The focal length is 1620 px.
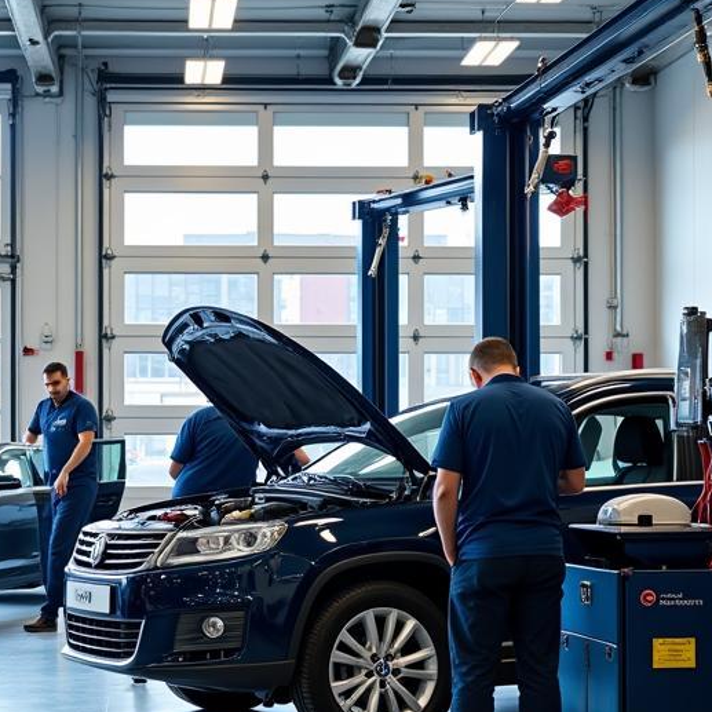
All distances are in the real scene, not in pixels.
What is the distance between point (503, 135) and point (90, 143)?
11.1 m

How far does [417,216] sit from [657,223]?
3026mm

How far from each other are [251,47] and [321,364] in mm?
13890

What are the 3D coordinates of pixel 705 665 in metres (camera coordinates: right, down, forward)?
(1.26, 1.12, 5.96)

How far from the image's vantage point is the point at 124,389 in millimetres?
19881

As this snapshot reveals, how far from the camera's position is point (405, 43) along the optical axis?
20.6 meters

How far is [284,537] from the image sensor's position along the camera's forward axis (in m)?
6.91

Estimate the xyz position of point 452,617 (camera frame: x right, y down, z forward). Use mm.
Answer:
(352, 960, 5987)

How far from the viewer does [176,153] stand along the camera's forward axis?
2025 centimetres

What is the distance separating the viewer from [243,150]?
799 inches

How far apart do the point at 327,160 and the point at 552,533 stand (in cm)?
1488

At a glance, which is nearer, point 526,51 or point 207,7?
point 207,7

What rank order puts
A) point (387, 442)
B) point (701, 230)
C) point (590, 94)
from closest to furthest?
point (387, 442) < point (590, 94) < point (701, 230)

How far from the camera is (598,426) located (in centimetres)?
761

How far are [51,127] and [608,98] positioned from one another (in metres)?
7.11

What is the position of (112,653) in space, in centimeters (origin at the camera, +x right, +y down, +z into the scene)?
(-107, 130, 704)

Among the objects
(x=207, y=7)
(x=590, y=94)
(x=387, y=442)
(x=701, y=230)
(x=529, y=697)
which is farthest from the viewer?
(x=701, y=230)

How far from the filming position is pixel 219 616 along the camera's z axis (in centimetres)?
680

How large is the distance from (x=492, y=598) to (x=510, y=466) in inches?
18.8

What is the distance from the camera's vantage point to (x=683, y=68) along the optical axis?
20028 millimetres

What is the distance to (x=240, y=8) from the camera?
1871 centimetres

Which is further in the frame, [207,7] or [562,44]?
[562,44]

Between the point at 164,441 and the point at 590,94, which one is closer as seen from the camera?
the point at 590,94
